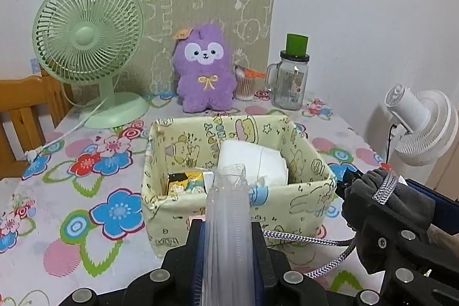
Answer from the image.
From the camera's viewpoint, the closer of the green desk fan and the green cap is the green desk fan.
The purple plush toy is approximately 127 mm in width.
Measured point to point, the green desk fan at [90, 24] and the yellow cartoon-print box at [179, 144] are 267 mm apart.
